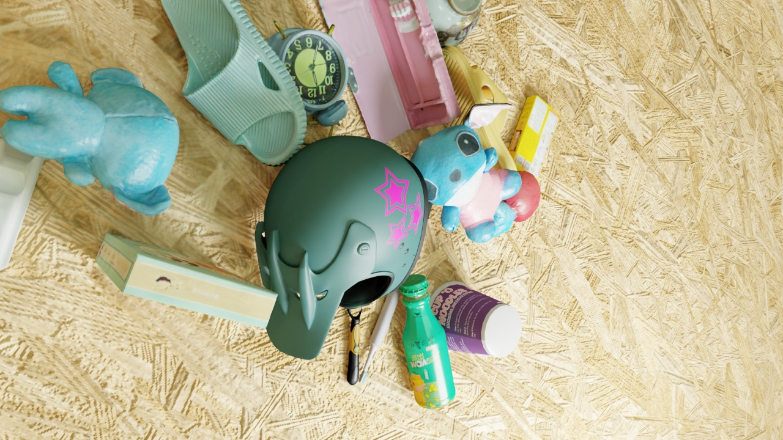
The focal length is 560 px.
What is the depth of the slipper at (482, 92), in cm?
90.7
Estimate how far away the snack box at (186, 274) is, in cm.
60.2
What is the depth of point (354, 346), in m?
0.828
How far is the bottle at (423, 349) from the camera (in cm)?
87.7
